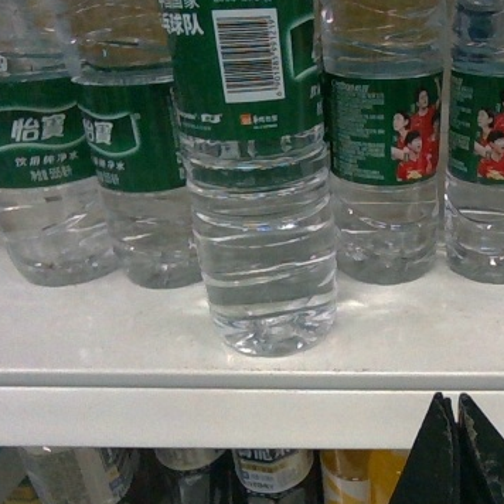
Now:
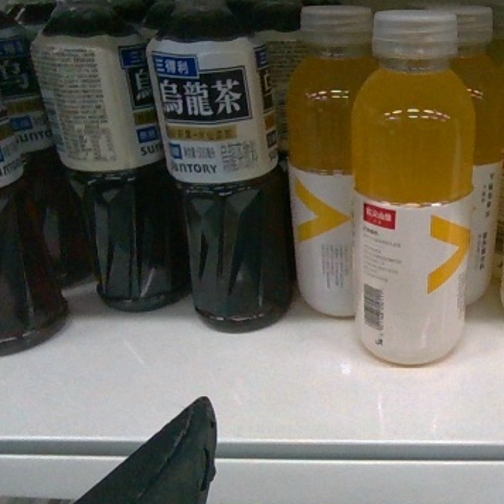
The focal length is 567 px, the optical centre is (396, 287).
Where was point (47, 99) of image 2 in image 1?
hidden
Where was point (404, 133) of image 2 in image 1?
hidden
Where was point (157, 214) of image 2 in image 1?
[224, 491]
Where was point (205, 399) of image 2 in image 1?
on the gripper
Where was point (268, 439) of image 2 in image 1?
out of view
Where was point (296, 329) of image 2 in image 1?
out of view
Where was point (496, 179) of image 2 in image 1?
hidden
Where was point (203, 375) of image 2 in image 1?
out of view
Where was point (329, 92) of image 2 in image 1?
hidden
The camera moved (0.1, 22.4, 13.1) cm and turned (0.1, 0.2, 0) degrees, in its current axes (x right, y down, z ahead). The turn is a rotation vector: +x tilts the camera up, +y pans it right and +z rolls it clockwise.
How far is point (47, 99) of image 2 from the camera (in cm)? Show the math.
Match in image 1: hidden, so can't triangulate
Depth ≈ 31.6 cm
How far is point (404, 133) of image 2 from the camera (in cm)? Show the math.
Match in image 1: hidden, so can't triangulate
Depth ≈ 26.8 cm
